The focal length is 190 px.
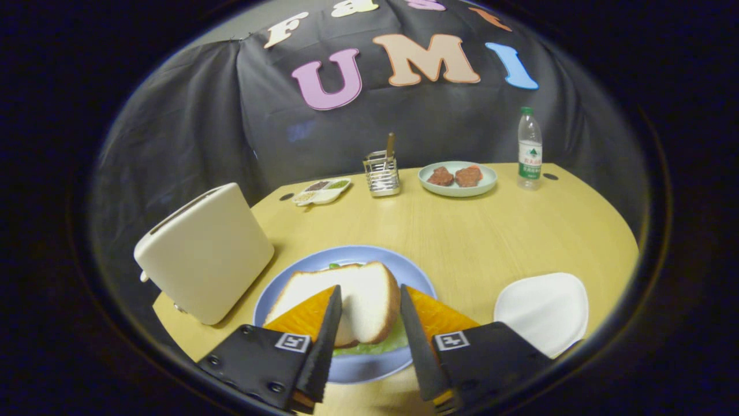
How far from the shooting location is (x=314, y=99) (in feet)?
2.082

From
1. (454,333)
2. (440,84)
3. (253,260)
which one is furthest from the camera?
(440,84)

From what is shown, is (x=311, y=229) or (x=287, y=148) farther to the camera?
(x=287, y=148)

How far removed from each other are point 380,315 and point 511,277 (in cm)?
17.6

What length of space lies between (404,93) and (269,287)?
2.555 ft

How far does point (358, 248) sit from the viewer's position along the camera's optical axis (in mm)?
249

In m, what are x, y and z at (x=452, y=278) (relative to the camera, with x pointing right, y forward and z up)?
(0.095, 0.209, -0.089)

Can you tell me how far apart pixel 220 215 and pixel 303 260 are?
0.145 metres

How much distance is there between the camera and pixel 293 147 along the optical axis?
75.7 cm

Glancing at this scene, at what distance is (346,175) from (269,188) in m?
0.436

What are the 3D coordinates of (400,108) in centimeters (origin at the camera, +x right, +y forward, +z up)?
(9.7, 61.2, 46.8)

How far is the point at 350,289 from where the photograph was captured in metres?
0.150

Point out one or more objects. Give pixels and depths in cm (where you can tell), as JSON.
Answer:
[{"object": "blue plate", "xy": [369, 254], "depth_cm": 24.2}, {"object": "metal utensil holder", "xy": [381, 172], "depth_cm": 46.2}, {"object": "pale green plate", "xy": [426, 180]}, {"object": "plastic bottle", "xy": [529, 149], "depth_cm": 30.0}, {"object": "wooden table", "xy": [491, 231], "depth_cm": 27.0}, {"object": "white tray", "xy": [542, 309]}]

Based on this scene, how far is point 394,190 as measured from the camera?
0.461 metres

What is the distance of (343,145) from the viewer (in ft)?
2.412

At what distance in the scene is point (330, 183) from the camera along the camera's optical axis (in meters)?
0.626

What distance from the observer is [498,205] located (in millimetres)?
333

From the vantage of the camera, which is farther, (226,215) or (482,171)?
(482,171)
